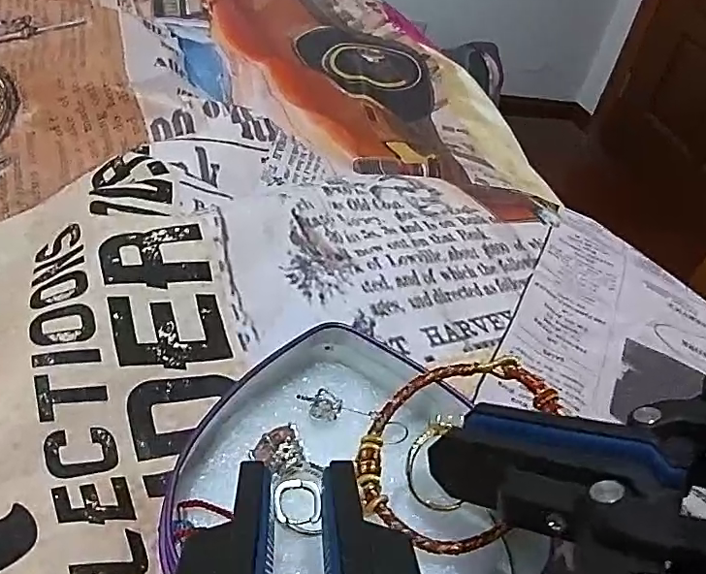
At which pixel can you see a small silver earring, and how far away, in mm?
[325, 400], 171 mm

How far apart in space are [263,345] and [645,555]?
0.497 ft

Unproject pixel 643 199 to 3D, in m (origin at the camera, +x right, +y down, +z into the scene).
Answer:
(0.999, -0.312, 1.865)

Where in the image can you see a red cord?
[194,517]

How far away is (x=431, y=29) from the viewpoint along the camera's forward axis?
5.370 feet

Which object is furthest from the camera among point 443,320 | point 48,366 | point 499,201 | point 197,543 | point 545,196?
point 545,196

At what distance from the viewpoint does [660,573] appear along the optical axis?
0.268 feet

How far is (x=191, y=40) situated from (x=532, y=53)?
1642 mm

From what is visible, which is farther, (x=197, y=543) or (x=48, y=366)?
(x=48, y=366)

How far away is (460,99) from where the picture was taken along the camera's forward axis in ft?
2.062

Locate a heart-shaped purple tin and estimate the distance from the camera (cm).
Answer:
[336,334], 18.3 cm

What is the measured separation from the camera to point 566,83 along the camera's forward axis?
6.702ft

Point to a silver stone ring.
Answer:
(298, 507)

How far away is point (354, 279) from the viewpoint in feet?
0.789

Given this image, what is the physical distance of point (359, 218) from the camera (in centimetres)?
27.5

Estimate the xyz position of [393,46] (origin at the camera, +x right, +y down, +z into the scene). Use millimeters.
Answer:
(48, -267, 624)

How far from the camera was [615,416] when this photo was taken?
219mm

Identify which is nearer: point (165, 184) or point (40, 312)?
point (40, 312)

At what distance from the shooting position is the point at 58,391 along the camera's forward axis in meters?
0.165

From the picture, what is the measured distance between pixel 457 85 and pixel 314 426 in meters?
0.555

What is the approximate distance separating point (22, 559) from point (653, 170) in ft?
6.991

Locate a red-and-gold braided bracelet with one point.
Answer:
(402, 405)
